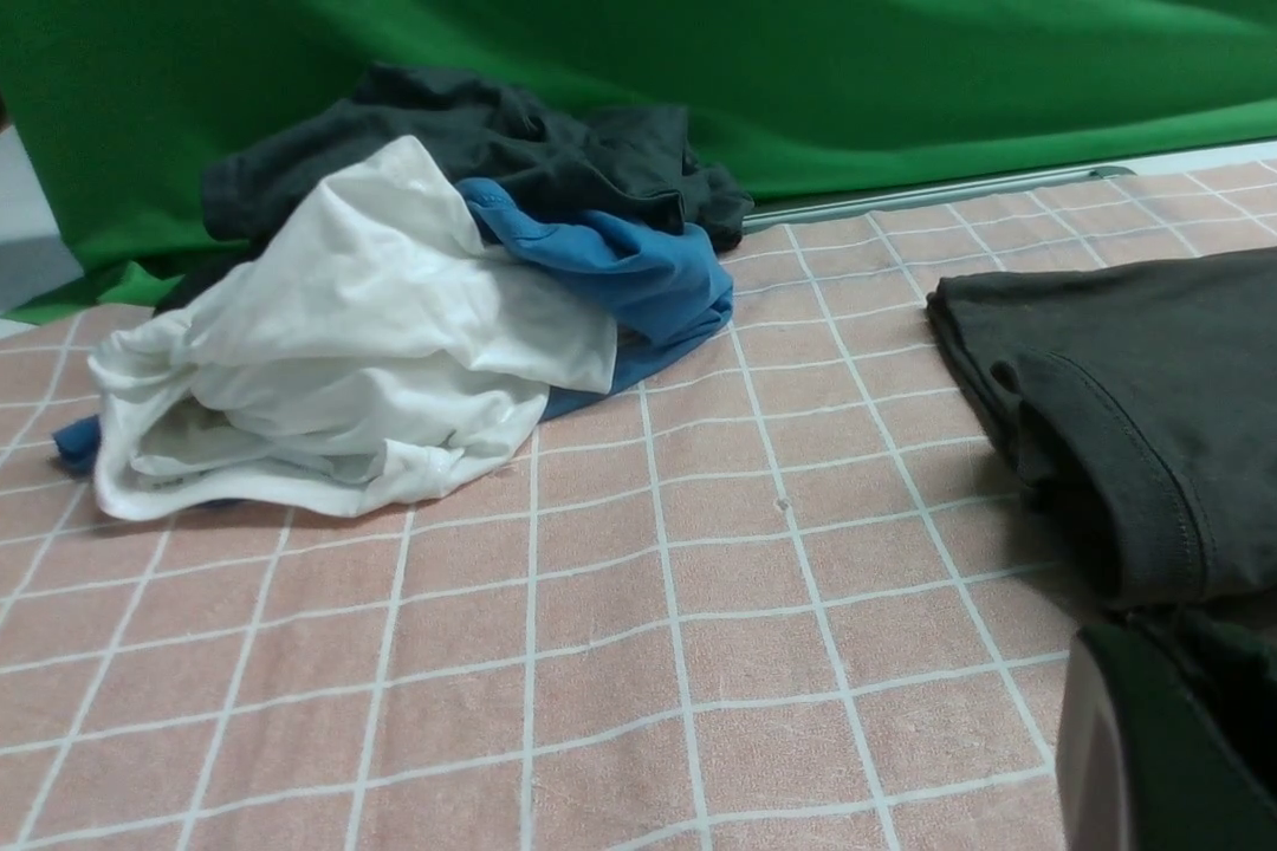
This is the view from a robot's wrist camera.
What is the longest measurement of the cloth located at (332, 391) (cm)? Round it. approximately 18 cm
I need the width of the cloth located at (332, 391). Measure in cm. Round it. approximately 12 cm
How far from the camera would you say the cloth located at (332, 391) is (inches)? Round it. approximately 16 in
